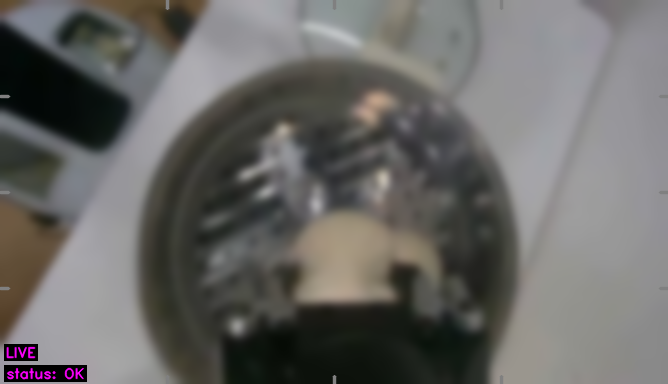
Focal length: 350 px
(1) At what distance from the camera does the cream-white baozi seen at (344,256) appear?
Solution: 0.231 m
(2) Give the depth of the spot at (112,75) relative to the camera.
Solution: 0.956 m
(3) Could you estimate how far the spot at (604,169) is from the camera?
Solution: 0.516 m
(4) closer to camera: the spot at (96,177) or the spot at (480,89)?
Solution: The spot at (480,89)
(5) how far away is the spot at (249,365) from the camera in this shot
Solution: 0.129 m
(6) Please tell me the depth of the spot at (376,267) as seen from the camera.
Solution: 0.229 m
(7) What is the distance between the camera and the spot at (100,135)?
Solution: 0.881 m
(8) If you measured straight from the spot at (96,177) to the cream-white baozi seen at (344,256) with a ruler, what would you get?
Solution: 0.924 m
